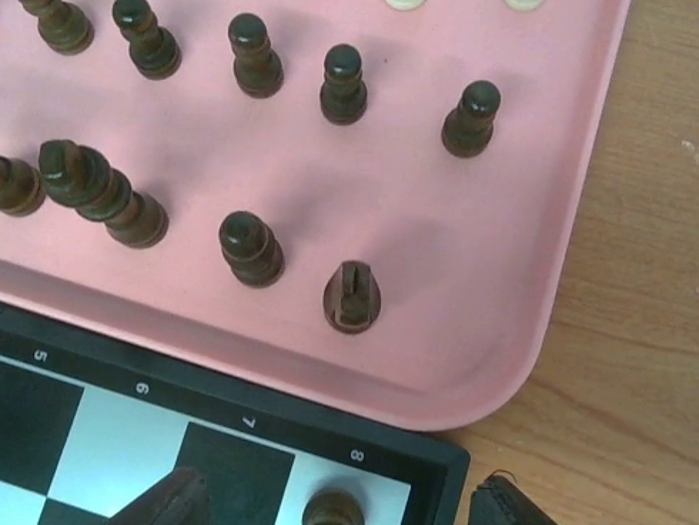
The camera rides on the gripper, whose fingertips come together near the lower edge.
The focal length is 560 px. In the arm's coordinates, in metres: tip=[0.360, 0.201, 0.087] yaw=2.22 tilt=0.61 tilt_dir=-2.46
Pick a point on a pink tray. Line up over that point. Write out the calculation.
Pink tray: pixel (461, 240)
Where the gripper would land: (349, 463)
Error right in the picture ≈ 0.034 m
Error up in the picture ≈ 0.067 m
Picture right, in the arm's axes = (cos(yaw), sin(yaw)) = (cos(2.22), sin(2.22)) = (-0.605, 0.797)
Picture up, in the arm's axes = (-sin(yaw), cos(yaw)) = (-0.797, -0.605)
Move = error right * picture right + error up * picture up = 0.034 * (-0.605, 0.797) + 0.067 * (-0.797, -0.605) = (-0.074, -0.013) m
Target = tip + move = (0.360, 0.201) + (-0.074, -0.013) = (0.286, 0.188) m
Distance to move = sqrt((-0.074)^2 + (-0.013)^2) = 0.075 m
Lined up to begin with (within 0.02 m)? 0.075 >= 0.02, so no
